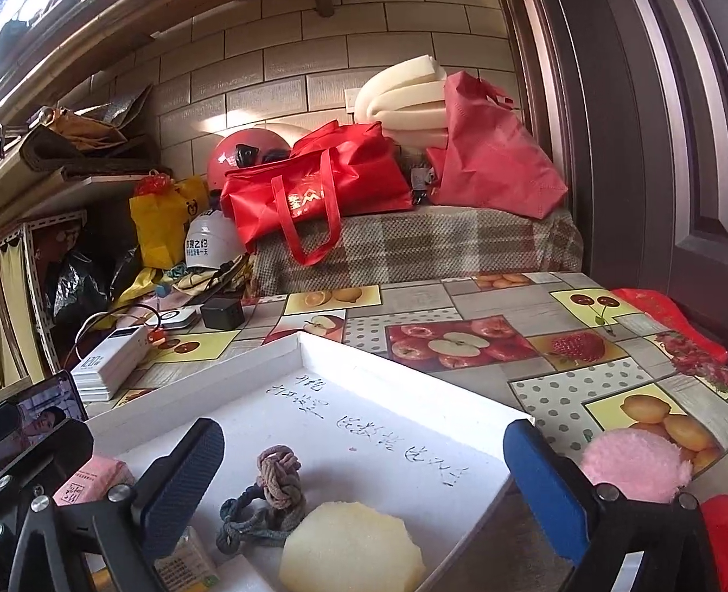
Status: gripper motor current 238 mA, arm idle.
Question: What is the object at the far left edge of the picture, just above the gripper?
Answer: It is a phone with its screen lit up.

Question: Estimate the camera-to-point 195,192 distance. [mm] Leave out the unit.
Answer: 872

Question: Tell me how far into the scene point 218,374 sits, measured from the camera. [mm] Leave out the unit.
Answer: 284

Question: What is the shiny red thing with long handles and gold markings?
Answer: A red tote bag

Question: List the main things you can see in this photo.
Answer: Bags, helmets, a phone, a white tray, knotted cords, a pale yellow lump, a pink fluffy item, a fruit-patterned table cover and gripper fingers

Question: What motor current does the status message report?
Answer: The gripper motor current is reported as 238 mA.

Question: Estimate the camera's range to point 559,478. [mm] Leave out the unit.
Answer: 67

